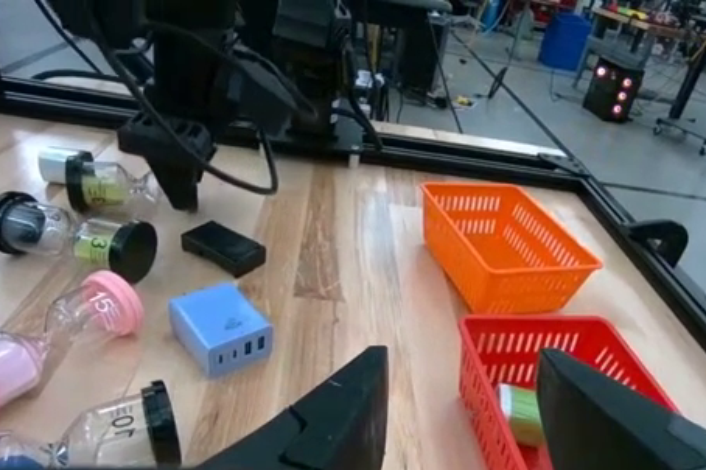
Operator: Work out how far left or right the red basket located at (506,340) is from the claw.
a) 49 mm to the right b) 49 mm to the left
Robot: a
Operator: Work out how far left or right the blue block located at (223,332) is from the claw.
a) 131 mm to the left b) 131 mm to the right
Robot: a
Operator: Work out how far left or right the orange basket located at (510,231) is from the claw.
a) 87 mm to the left b) 87 mm to the right
Robot: b
Operator: Could you estimate how far the orange basket located at (510,231) is from the camera?
a) 1034 mm b) 269 mm c) 527 mm
Robot: c
Operator: Would a 80 mm advance of the TCP along its approach vector fall short of the blue block located at (223,332)?
a) Yes b) No
Robot: a
Operator: Along the approach direction, how far must the gripper still advance to reach the red basket located at (506,340)?
a) 392 mm b) 109 mm c) 206 mm d) 746 mm
Robot: c
